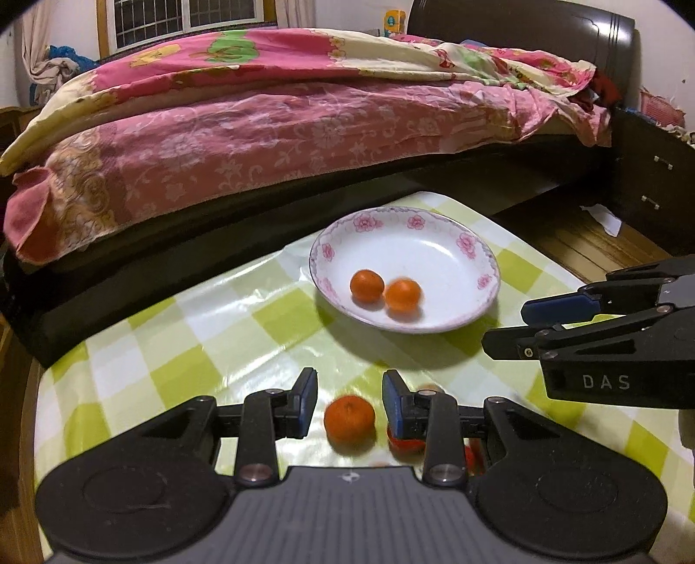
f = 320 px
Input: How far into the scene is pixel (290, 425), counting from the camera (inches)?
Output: 4.2 in
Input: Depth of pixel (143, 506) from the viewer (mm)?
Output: 40 mm
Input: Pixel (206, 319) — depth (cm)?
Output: 28.3 cm
